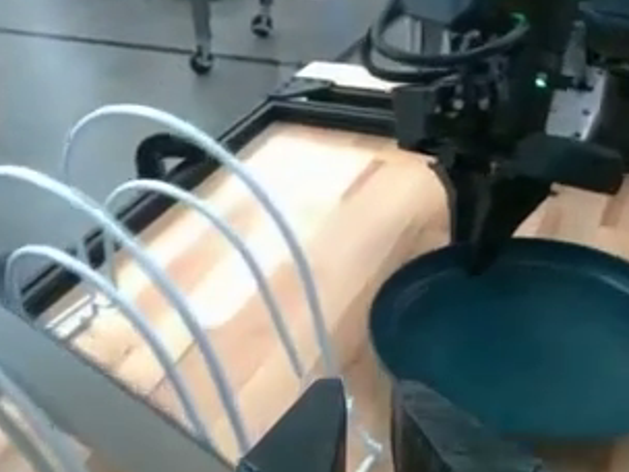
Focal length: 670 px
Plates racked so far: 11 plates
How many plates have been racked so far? 11 plates
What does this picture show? A black robot gripper is at the edge of a dark teal plate on a wooden tabletop, with a white wire rack nearby.
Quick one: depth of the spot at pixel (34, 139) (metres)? Around 2.845 m
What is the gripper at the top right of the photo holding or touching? The rim of a dark teal plate
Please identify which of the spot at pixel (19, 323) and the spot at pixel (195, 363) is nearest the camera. The spot at pixel (19, 323)
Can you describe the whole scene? A light wooden tabletop with a black frame along its edge holds a dark teal plate and a rack with curved white wire loops. A black robot arm reaches down to the plate's rim, and the dark tips of another gripper show at the bottom of the view. Beyond the table is a grey floor with some caster wheels on it.
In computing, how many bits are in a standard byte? Eight
